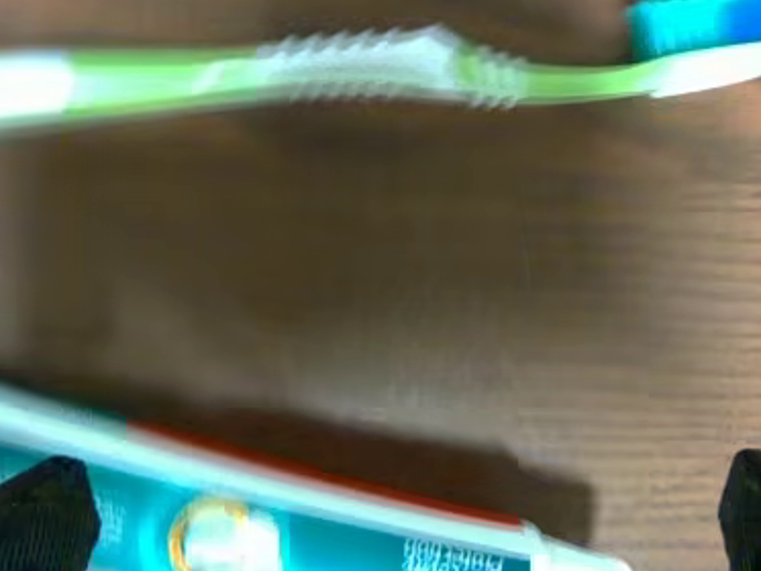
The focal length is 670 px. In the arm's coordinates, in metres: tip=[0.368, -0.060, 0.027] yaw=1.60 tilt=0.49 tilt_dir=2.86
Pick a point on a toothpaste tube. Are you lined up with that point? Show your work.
Toothpaste tube: at (221, 521)
Where the gripper would land: (358, 423)
Gap right in the image ≈ -0.025 m
Gap up in the image ≈ -0.012 m
Image right, in the arm's axes = (cos(yaw), sin(yaw)) = (cos(1.60), sin(1.60)) = (-0.029, 1.000)
Image up, in the arm's axes = (-sin(yaw), cos(yaw)) = (-1.000, -0.029)
Move = gap right × image right + gap up × image up = -0.025 × (-0.029, 1.000) + (-0.012) × (-1.000, -0.029) = (0.013, -0.025) m
New position = tip + move = (0.368, -0.060) + (0.013, -0.025) = (0.381, -0.085) m
Length of the move = √(0.013² + (-0.025)²) = 0.028 m
Lined up (within 0.02 m)? 0.028 ≥ 0.02, so no
